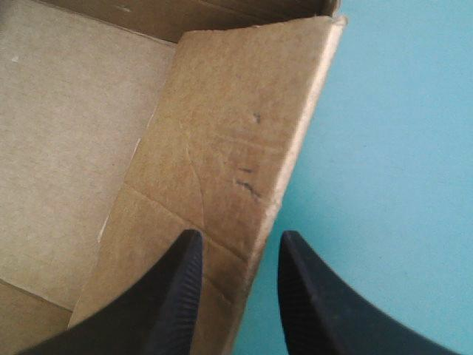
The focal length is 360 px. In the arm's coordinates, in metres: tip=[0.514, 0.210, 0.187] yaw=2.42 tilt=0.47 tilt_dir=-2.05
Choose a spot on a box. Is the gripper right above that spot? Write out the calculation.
Box: pixel (119, 158)
Going straight down, the gripper lands at: (239, 256)
Gap right in the picture: about -0.085 m
Gap up in the picture: about 0.041 m
Picture right, in the arm's axes = (cos(yaw), sin(yaw)) = (cos(2.42), sin(2.42)) = (-0.751, 0.661)
Picture up, in the arm's axes = (-sin(yaw), cos(yaw)) = (-0.661, -0.751)
Move = gap right * picture right + gap up * picture up = -0.085 * (-0.751, 0.661) + 0.041 * (-0.661, -0.751) = (0.037, -0.087) m
Target = tip + move = (0.514, 0.210) + (0.037, -0.087) = (0.551, 0.123) m
Distance to move = sqrt(0.037^2 + (-0.087)^2) = 0.095 m
Lined up (within 0.02 m)? 0.095 >= 0.02, so no
